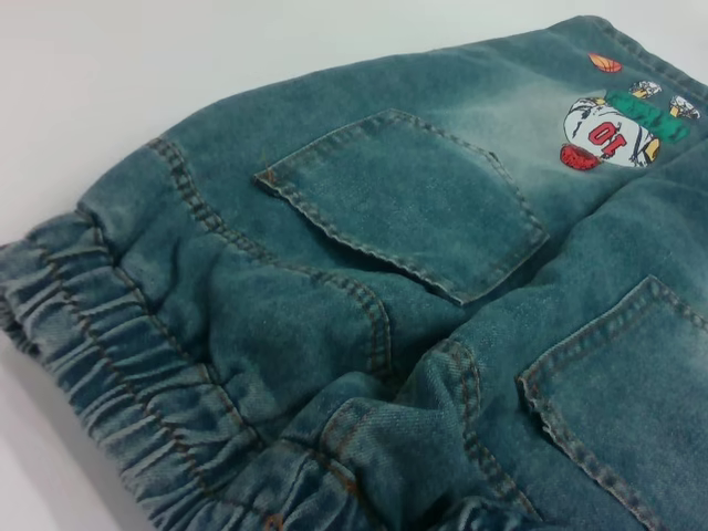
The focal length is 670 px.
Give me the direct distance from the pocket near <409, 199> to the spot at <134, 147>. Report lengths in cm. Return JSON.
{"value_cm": 13.0}
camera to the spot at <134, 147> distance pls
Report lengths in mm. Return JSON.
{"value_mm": 306}
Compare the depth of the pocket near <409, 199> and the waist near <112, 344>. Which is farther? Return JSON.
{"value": "pocket"}
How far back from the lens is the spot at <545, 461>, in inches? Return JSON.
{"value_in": 9.9}
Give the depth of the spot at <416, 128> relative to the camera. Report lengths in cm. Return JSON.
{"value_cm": 36.7}
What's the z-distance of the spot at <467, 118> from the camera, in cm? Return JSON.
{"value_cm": 39.1}
